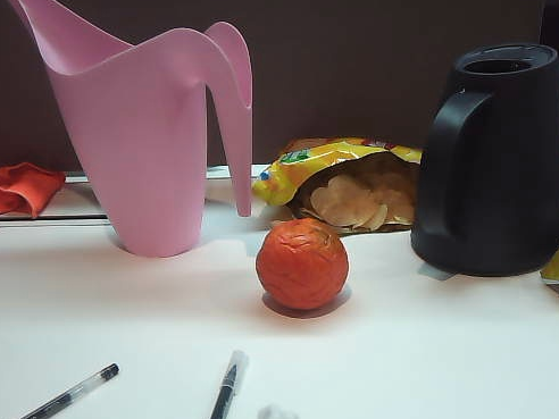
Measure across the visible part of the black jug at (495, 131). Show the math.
Real span ≈ 20.2 cm
Opposite edges: (485, 274), (502, 46)
Apparent span = √((502 − 485)² + (274 − 46)²) = 229 px
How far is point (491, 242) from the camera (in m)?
0.433
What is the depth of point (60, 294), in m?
0.477
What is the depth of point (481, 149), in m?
0.408
